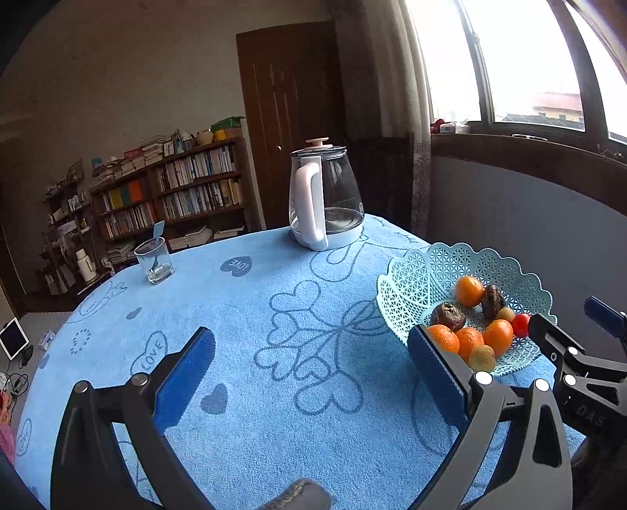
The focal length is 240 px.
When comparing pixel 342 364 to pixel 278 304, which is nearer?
pixel 342 364

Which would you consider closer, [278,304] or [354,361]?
[354,361]

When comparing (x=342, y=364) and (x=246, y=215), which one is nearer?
(x=342, y=364)

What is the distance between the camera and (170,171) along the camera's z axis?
5.469ft

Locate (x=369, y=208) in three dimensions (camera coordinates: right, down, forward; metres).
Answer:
(0.381, -0.326, 1.510)

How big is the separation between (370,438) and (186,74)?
2403 mm

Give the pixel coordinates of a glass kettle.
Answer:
(325, 200)

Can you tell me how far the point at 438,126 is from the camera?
0.933m

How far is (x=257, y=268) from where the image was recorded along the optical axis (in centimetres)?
42.8

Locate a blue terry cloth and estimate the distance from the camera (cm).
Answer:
(274,412), 18.6 cm

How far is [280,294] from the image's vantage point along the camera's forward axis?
0.344 m

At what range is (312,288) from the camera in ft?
1.143

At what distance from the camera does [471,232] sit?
85.6 centimetres

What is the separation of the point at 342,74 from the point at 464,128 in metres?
1.127

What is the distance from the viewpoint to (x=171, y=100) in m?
1.473

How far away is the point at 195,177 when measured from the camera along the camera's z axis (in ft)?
5.632

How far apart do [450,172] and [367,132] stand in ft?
2.213

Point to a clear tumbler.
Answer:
(154,261)

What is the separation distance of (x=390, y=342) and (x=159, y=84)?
245.2 cm

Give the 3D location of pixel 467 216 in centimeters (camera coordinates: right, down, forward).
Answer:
(66.9, -18.1, 86.2)
